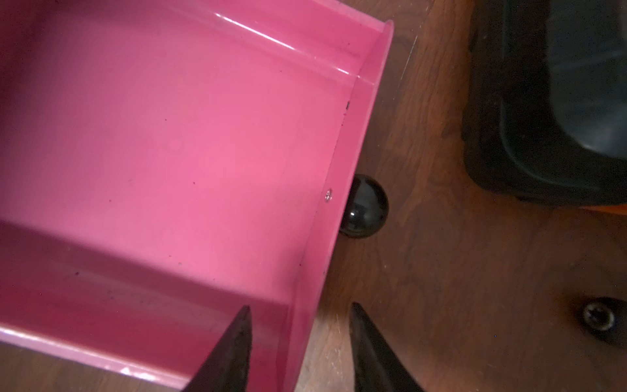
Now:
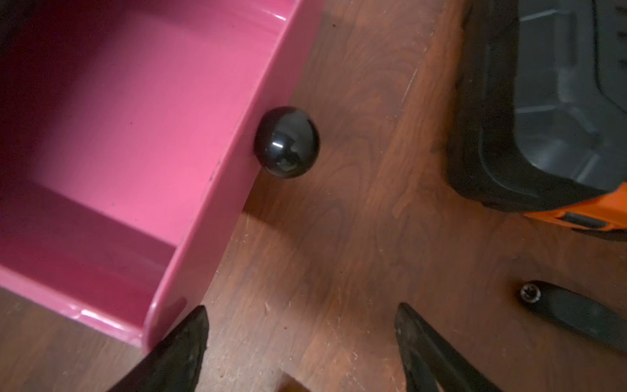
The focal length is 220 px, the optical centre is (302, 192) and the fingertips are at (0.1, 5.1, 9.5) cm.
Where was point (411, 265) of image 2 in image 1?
[426, 282]
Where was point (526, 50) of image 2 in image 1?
out of view
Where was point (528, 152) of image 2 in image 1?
[576, 130]
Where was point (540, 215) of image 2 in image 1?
[607, 208]
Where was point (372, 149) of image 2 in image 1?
[367, 144]
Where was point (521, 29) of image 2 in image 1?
out of view
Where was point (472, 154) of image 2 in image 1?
[491, 138]
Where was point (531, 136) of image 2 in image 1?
[579, 106]
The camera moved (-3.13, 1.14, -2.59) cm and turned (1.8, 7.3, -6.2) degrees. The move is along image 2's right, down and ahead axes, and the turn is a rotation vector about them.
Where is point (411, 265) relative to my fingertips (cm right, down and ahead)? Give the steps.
In image 1: (426, 282)
Lens distortion: small
Corrected for the turn = (426, 282) rotated by (-1.8, -7.3, 6.2) degrees = (383, 296)
Parallax in y = 296 - 265 = 31 px
Pixels from centre = 296 - 192 = 104 px
Depth = (focal length * move down - pixels from centre * move ahead) / parallax = (220 * 1.14 - 104 * (-2.59)) / 31 = (250.8 - (-269.36)) / 31 = 520.16 / 31 = 16.8 cm
Right of the camera ≈ 8.4 cm
Down from the camera ≈ 5.2 cm
From the fingertips = (right, down, depth) - fingertips = (8.4, 5.2, 16.8) - (0.1, 5.1, 9.5) = (8.3, 0.1, 7.3) cm
Between the fingers? no
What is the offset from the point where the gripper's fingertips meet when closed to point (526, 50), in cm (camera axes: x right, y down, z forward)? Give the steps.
In image 1: out of view, so can't triangulate
Estimated depth ≈ 12.4 cm
Right of the camera ≈ 12.7 cm
Down from the camera ≈ -7.4 cm
From the fingertips = (right, down, depth) - fingertips = (12.7, -7.4, 12.4) - (0.1, 5.1, 9.5) = (12.6, -12.5, 2.9) cm
Between the fingers? no
